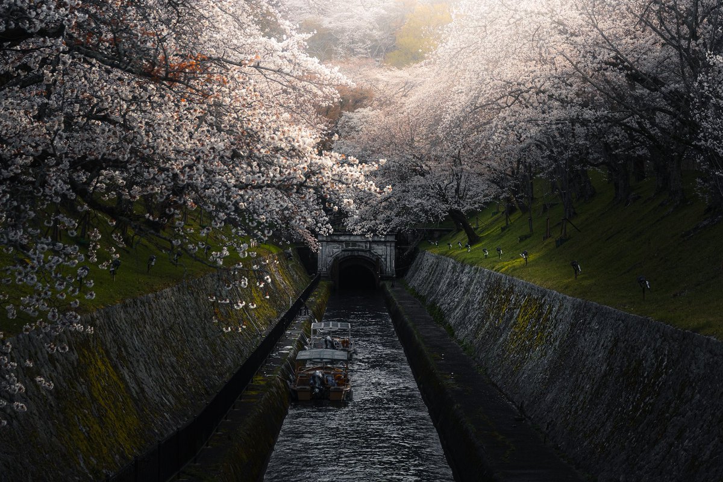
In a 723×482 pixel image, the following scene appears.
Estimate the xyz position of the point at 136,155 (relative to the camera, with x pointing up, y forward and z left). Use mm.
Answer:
(1604, 13211, 4205)

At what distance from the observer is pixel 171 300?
23.5m

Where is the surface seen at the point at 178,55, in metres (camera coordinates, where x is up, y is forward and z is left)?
(3.69, 14.02, 3.63)

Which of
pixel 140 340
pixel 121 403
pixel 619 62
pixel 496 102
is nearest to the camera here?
pixel 121 403

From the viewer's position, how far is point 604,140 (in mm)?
31828

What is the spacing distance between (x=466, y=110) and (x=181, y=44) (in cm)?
1643

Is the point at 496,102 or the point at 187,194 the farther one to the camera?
the point at 496,102

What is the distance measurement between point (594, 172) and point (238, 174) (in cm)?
4587

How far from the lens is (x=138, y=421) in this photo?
16688 mm

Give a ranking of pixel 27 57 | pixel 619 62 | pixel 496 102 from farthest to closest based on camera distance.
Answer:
pixel 496 102, pixel 619 62, pixel 27 57

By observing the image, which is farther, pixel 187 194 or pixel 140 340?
pixel 140 340

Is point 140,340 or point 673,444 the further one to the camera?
point 140,340

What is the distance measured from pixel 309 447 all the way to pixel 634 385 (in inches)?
486

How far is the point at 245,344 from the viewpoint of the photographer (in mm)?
30859

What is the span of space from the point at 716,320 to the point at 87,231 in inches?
819

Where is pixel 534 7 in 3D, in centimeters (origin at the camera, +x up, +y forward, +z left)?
(882, 2670, -654)

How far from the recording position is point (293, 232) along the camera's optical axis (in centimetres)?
5878

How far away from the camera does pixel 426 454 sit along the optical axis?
23.6m

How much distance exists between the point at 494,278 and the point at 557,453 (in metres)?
17.1

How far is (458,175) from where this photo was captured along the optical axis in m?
55.4

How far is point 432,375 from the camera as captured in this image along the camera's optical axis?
2853 centimetres

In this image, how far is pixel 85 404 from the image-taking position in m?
14.6

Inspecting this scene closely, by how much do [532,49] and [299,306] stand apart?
2436 centimetres
